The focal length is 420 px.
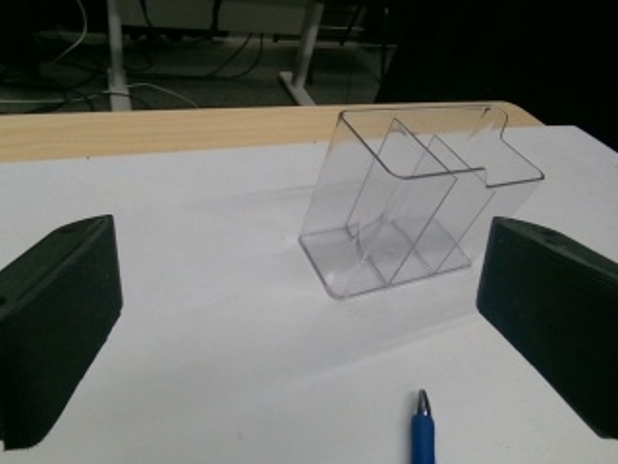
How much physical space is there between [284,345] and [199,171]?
16.2cm

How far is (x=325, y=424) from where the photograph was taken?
0.700 ft

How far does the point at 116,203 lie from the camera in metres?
0.283

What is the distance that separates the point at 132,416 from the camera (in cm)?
19.2

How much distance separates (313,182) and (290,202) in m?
0.035

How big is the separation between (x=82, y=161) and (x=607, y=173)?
0.545 metres

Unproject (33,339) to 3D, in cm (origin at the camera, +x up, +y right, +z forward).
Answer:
(-1.7, -4.3, 6.2)

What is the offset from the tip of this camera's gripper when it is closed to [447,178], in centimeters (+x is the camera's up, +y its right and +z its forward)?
(2.9, 7.0, 10.8)

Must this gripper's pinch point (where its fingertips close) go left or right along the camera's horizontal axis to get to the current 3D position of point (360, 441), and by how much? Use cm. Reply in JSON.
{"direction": "right", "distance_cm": 2.5}

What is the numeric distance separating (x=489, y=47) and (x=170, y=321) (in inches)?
54.11

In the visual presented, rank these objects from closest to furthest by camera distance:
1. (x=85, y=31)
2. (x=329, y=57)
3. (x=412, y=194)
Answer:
(x=412, y=194) → (x=85, y=31) → (x=329, y=57)

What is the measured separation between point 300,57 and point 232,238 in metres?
1.607

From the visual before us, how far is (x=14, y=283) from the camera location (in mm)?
64

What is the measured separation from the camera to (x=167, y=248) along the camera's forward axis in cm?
26.6

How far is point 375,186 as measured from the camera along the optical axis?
0.217m

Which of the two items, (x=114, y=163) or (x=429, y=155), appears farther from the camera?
(x=114, y=163)

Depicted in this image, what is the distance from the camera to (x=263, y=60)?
2022 mm

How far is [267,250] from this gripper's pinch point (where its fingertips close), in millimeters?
177

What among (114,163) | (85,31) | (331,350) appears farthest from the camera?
(85,31)

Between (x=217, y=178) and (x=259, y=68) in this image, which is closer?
(x=217, y=178)

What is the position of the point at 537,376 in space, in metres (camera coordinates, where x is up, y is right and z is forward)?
(-0.089, 0.140, 0.270)

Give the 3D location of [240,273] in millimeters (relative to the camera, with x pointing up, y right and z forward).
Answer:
(-27, -44, 266)

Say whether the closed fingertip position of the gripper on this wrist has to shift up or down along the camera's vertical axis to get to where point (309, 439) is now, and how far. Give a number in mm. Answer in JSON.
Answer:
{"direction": "down", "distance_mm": 100}

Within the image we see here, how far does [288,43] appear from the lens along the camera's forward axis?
2243mm

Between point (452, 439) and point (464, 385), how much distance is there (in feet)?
0.116

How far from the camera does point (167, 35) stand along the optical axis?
6.164 ft

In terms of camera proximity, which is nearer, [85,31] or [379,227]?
[379,227]
